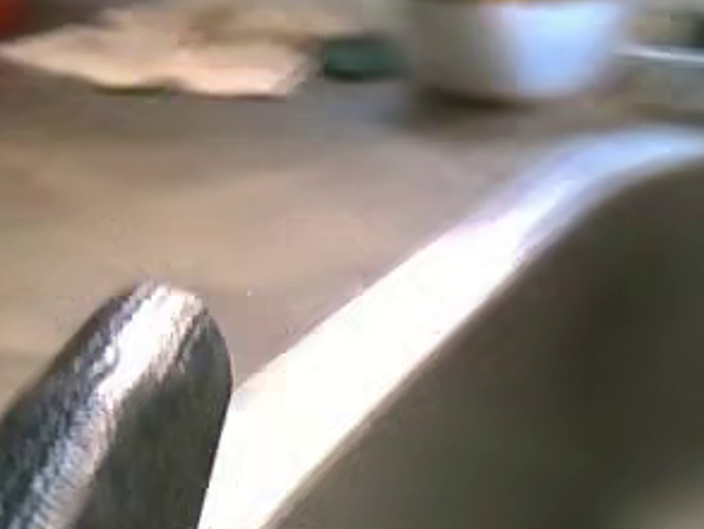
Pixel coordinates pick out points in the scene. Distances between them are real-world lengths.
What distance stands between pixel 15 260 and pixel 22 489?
31.2cm

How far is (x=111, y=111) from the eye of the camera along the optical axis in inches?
20.99

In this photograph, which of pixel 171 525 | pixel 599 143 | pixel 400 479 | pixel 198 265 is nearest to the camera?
pixel 171 525

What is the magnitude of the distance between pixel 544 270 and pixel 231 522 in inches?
7.09

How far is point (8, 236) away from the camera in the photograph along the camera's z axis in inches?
15.09

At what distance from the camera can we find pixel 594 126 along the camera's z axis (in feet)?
1.556

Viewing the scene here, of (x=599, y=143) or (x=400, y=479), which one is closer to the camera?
(x=400, y=479)

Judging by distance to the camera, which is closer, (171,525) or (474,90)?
(171,525)

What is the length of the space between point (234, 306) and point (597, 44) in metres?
0.264

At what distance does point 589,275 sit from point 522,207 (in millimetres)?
41

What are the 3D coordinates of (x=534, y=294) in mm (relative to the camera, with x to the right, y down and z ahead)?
(68, 11, 357)

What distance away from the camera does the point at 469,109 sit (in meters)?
0.510

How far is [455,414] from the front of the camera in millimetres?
312

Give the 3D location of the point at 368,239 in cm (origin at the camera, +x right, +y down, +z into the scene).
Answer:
(0.7, -1.0, 36.5)

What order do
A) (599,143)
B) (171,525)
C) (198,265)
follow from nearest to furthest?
1. (171,525)
2. (198,265)
3. (599,143)

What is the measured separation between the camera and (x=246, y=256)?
0.357 metres

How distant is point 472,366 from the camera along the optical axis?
32.1cm

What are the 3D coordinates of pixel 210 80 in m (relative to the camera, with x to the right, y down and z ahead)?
(-0.081, -0.107, 0.576)

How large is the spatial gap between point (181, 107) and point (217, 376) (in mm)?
458

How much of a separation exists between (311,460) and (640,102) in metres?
0.322

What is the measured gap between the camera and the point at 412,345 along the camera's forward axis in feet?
0.960

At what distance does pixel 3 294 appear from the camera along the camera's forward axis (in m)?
0.337

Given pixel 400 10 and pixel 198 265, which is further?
pixel 400 10
